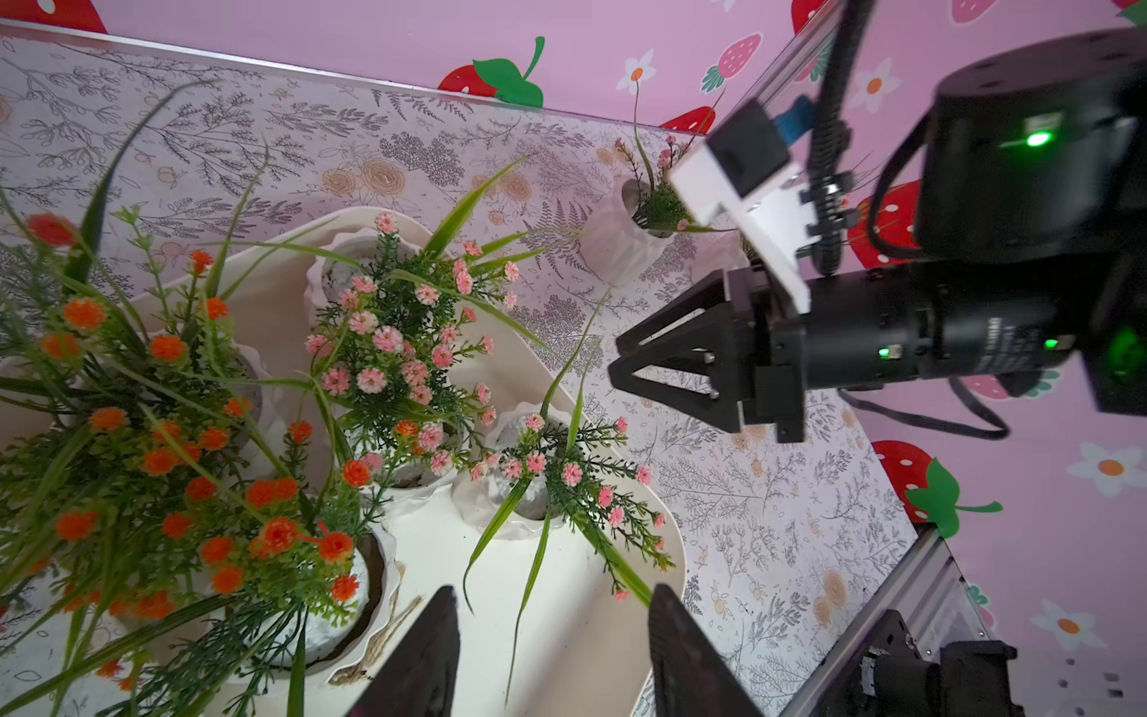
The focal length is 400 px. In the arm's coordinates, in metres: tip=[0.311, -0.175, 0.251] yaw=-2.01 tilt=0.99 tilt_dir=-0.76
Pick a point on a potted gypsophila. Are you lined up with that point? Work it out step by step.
Potted gypsophila: at (392, 294)
Going straight down, the gripper lands at: (420, 587)
Error right in the image ≈ -0.051 m
Error up in the image ≈ 0.129 m
Image right, in the arm's axes = (cos(yaw), sin(yaw)) = (cos(-2.01), sin(-2.01)) = (-0.425, -0.905)
Image up, in the arm's axes = (-sin(yaw), cos(yaw)) = (0.905, -0.425)
Move = error right × image right + error up × image up = -0.051 × (-0.425, -0.905) + 0.129 × (0.905, -0.425) = (0.138, -0.009) m
Goal = tip + move = (0.311, -0.175) + (0.138, -0.009) = (0.449, -0.184) m
Distance to move = √(0.138² + (-0.009)²) = 0.138 m
Lined up (within 0.02 m)? 0.138 ≥ 0.02, so no
